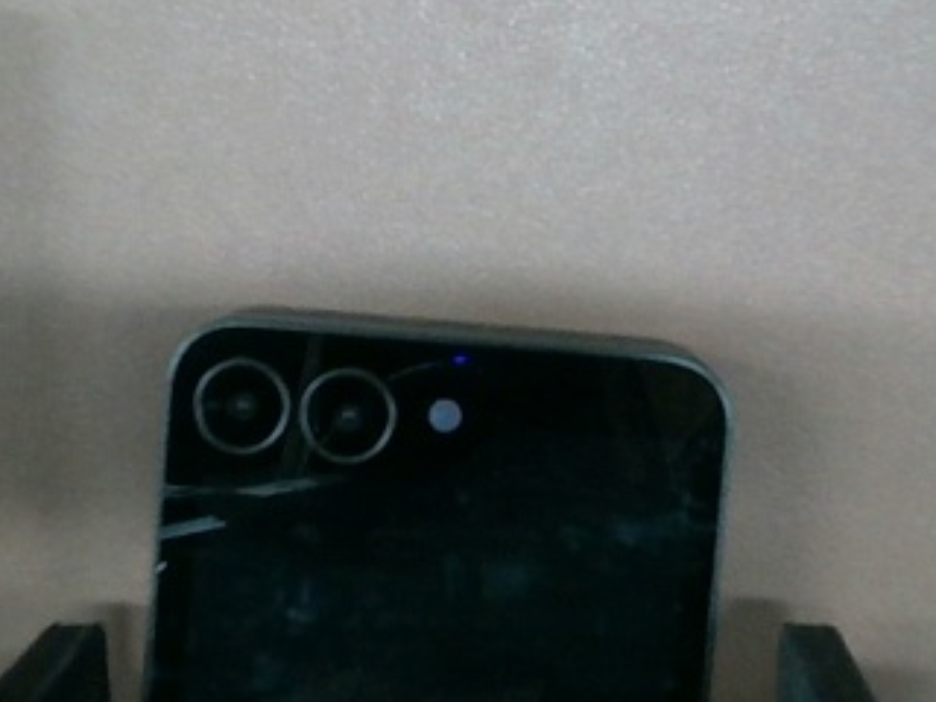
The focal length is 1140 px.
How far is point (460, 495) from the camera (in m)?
0.138
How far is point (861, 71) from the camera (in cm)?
15.6
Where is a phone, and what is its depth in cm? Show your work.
Position in the image: (431, 636)
Endpoints: (154, 607), (708, 649)
Size in the image = sqrt((708 - 154)^2 + (649 - 607)^2) = 556 px
Physical size ≈ 6.8 cm
Distance from the camera = focal length * physical size / size in the image = 1140 * 6.8 / 556 = 13.9 cm
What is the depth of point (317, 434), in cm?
13.8
